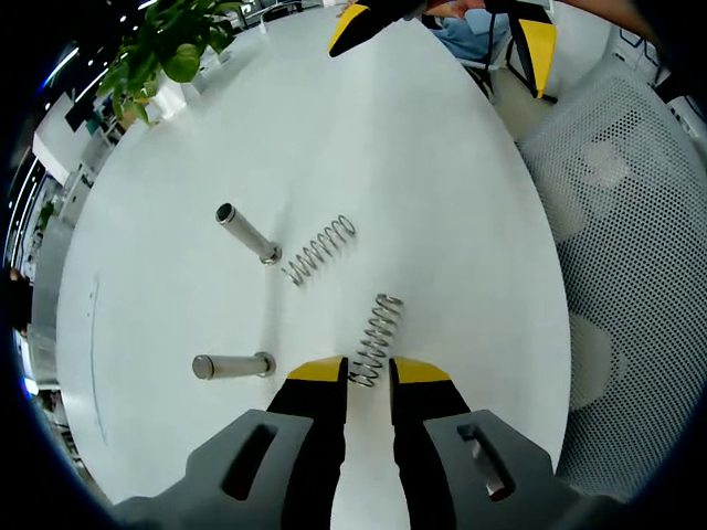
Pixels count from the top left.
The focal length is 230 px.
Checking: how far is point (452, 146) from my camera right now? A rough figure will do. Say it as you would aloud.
One hundred seventy-four millimetres.
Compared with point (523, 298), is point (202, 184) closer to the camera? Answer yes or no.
No.
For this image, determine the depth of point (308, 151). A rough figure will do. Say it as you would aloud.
One hundred eighty-seven millimetres.
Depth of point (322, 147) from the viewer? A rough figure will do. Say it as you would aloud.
One hundred eighty-seven millimetres.
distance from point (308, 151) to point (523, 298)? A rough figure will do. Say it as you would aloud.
Two hundred three millimetres.
